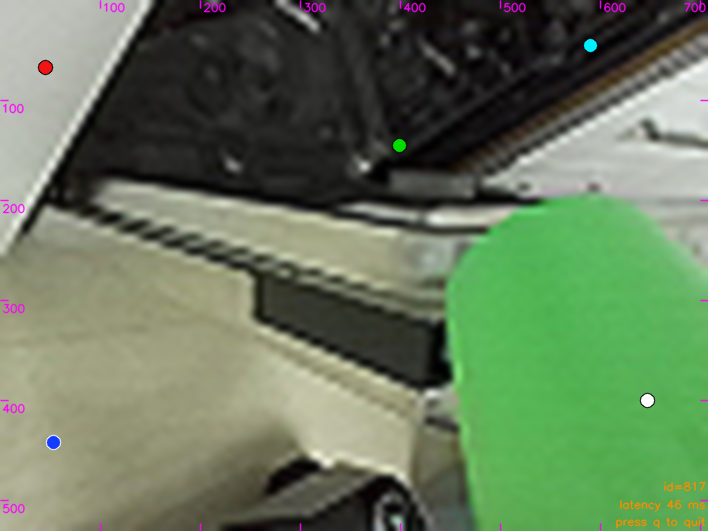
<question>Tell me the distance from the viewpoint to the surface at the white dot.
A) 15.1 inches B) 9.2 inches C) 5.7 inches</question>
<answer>C) 5.7 inches</answer>
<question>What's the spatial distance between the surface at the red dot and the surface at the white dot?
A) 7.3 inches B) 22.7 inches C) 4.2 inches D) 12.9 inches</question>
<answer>B) 22.7 inches</answer>
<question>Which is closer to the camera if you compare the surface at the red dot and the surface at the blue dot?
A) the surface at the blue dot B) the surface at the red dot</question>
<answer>B) the surface at the red dot</answer>
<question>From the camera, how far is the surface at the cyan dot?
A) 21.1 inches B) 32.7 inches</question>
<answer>B) 32.7 inches</answer>
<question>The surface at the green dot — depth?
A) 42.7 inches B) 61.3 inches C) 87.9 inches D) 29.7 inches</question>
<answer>A) 42.7 inches</answer>
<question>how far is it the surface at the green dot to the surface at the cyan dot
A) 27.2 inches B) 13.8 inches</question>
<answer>B) 13.8 inches</answer>
